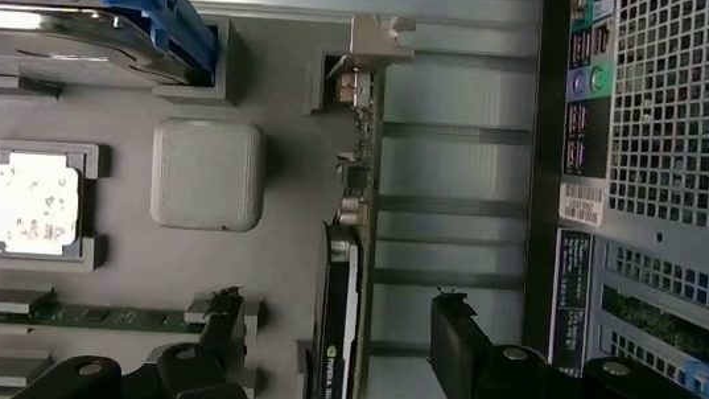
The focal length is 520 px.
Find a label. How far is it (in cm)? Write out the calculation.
Pixel: (581, 201)
Endpoints: (579, 220), (583, 185)
Apparent size = √((583 - 579)² + (220 - 185)²) = 35 px
True size ≈ 1.7 cm
Depth = focal length × true size / apparent size = 520 × 1.7 / 35 = 25.3 cm
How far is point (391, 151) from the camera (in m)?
0.28
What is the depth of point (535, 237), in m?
0.27
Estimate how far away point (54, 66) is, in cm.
19.0
